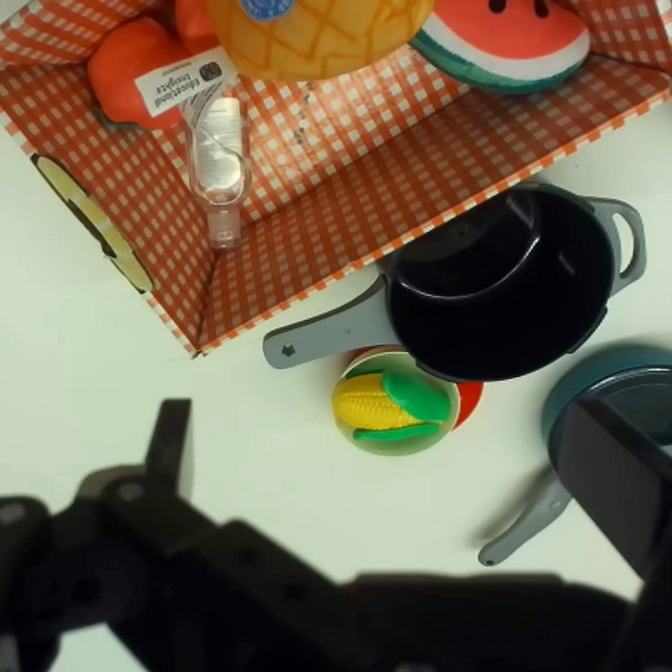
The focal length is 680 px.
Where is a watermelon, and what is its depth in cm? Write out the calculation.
Pixel: (509, 43)
Edge pixels: (413, 46), (589, 46)
Size in the image = 589 − 413 = 176 px
True size ≈ 7.8 cm
Distance = focal length × true size ÷ size in the image = 680 × 7.8 ÷ 176 = 30.1 cm
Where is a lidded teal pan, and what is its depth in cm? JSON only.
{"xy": [656, 402], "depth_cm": 44.7}
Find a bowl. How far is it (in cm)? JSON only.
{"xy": [392, 447], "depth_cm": 45.2}
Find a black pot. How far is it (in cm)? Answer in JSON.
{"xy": [498, 317], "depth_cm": 41.9}
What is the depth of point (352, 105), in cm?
39.0
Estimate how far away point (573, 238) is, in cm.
36.8
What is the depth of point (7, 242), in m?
0.453
